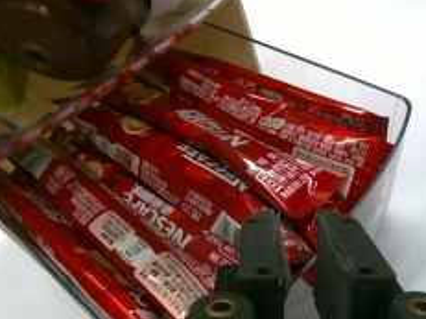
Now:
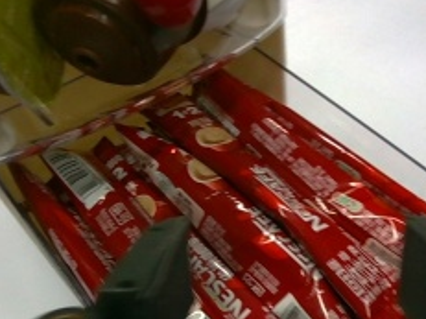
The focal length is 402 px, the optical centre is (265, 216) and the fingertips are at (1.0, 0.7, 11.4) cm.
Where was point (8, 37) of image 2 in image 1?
out of view
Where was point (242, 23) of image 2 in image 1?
[195, 0]
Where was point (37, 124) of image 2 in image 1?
[5, 132]
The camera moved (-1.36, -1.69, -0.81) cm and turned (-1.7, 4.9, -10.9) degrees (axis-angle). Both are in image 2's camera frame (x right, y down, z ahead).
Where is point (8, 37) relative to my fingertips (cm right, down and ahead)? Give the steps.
Same point in image 1: out of view, so can't triangulate
Estimated depth: about 10.5 cm
Right of the camera = (x - centre x) * depth / focal length = (8 - 265) * 10.5 / 402 = -6.7 cm
Down from the camera = (y - centre y) * depth / focal length = (37 - 216) * 10.5 / 402 = -4.7 cm
Offset = (right, down, depth) - fingertips = (-6.7, -4.7, 10.5) - (1.0, 0.7, 11.4) = (-7.7, -5.4, -0.9) cm
Between the fingers? no
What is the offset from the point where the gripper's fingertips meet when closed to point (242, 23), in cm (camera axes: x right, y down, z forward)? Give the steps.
Same point in image 1: (195, 0)
Lens distortion: small
With the camera's turn undone = (195, 0) rotated by (1.7, -4.9, 10.9) degrees = (203, -32)
Shift in y = -32 - 23 = -55 px
Pixels from centre = -32 - 216 = -248 px
Depth = (focal length * move down - pixels from centre * move ahead) / shift = (402 * (-1.69) - (-248) * (-0.81)) / (-55) = (-679.38 - 200.88) / (-55) = -880.26 / (-55) = 16.0 cm
Right of the camera = (x - centre x) * depth / focal length = (242 - 265) * 16.0 / 402 = -0.9 cm
Down from the camera = (y - centre y) * depth / focal length = (23 - 216) * 16.0 / 402 = -7.7 cm
Offset = (right, down, depth) - fingertips = (-0.9, -7.7, 16.0) - (1.0, 0.7, 11.4) = (-1.9, -8.4, 4.6) cm
Between the fingers? no
